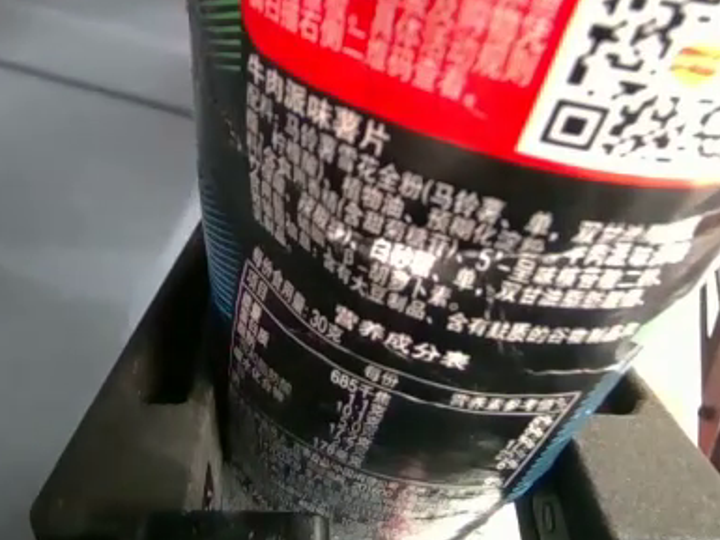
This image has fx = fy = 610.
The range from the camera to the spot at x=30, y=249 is 9.7 in.
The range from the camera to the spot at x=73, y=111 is 12.0 in.
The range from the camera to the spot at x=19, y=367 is 8.4 in.
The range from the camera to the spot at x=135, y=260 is 10.1 in.
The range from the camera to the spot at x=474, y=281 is 2.2 in.
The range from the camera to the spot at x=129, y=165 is 11.4 in.
